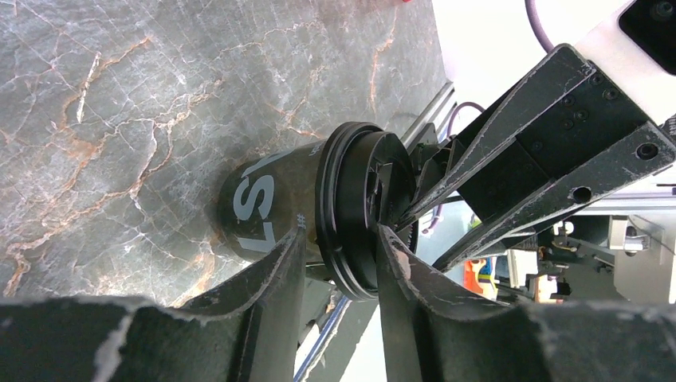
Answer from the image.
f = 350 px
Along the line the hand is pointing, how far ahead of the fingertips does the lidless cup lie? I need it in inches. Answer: About 0.8 inches
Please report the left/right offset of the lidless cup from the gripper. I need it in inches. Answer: Left 0.4 inches
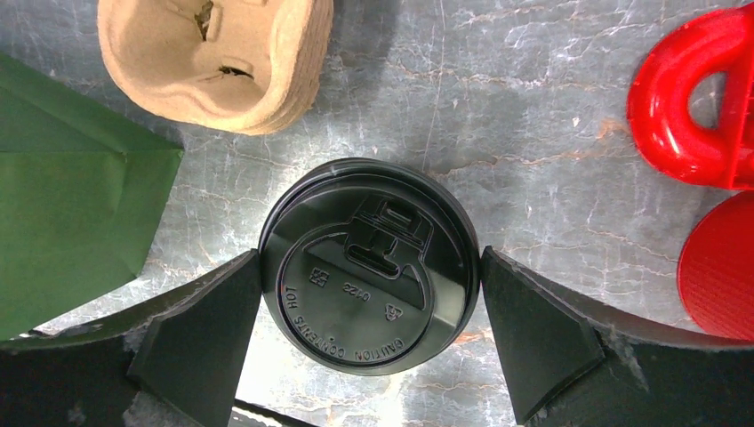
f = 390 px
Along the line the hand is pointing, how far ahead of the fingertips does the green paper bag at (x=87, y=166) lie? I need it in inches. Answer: About 2.5 inches
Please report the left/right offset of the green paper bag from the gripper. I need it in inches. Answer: Left 5.8 inches
